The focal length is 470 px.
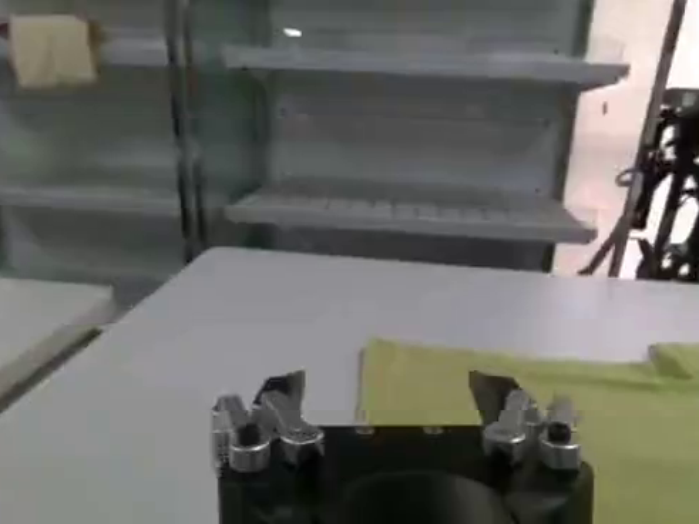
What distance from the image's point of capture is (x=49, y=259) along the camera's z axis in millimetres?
1653

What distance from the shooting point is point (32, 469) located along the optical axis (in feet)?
0.987

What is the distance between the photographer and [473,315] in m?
0.529

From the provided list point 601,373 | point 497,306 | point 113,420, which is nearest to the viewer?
point 113,420

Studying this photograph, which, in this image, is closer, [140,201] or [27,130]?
[140,201]

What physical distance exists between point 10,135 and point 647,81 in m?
1.989

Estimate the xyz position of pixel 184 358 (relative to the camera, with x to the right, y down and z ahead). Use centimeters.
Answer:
(-14.9, 8.7, 42.7)

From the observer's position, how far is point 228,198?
47.72 inches

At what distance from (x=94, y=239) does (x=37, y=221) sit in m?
0.204

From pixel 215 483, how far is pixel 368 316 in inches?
10.18

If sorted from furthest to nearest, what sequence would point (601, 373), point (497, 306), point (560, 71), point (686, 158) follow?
point (686, 158) → point (560, 71) → point (497, 306) → point (601, 373)

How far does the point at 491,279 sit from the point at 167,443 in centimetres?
45.0

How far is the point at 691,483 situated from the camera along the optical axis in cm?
30.5

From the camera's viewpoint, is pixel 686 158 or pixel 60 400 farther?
pixel 686 158

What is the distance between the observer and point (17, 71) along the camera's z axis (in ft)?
3.664

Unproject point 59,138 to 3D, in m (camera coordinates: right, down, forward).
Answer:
(-0.939, -0.398, 1.539)

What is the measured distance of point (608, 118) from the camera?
4.512 ft

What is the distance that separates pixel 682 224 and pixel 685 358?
109.7cm

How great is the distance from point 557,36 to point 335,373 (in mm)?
1325

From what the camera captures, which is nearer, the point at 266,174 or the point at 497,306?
the point at 497,306

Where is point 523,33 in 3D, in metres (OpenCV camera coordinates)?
(0.498, -0.654, 1.334)

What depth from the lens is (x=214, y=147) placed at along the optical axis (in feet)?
3.644

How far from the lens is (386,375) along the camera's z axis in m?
0.412
